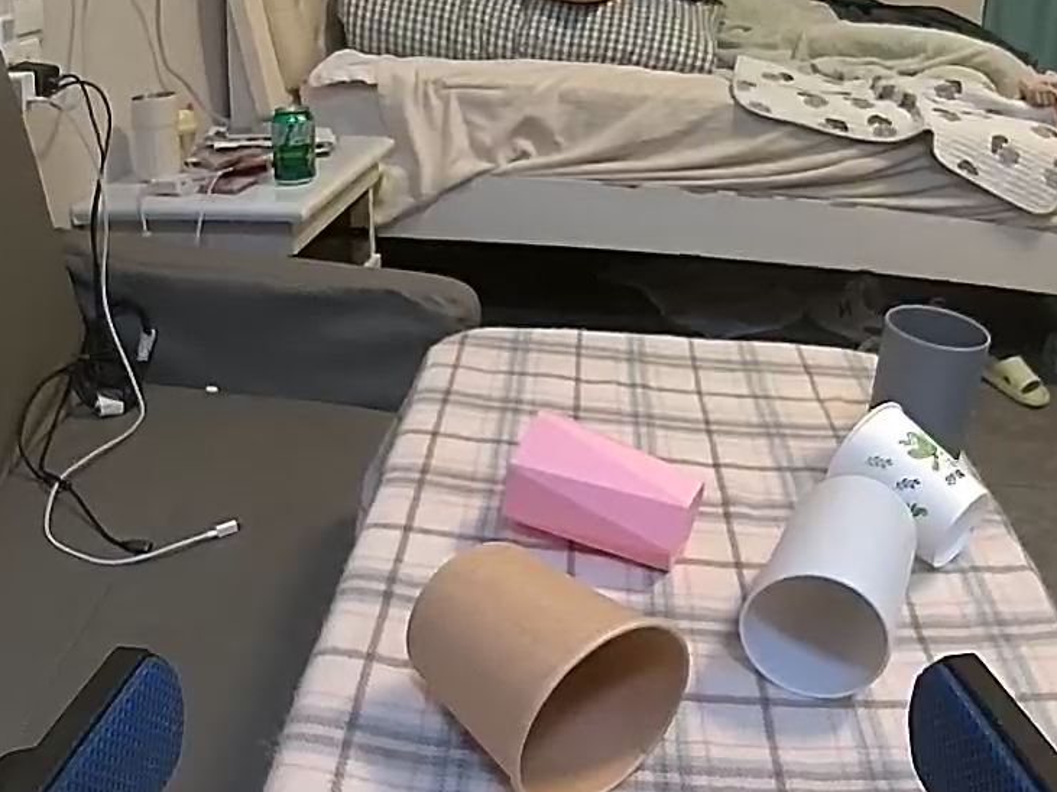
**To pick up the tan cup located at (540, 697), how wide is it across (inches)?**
2.9

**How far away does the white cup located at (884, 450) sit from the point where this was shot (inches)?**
18.8

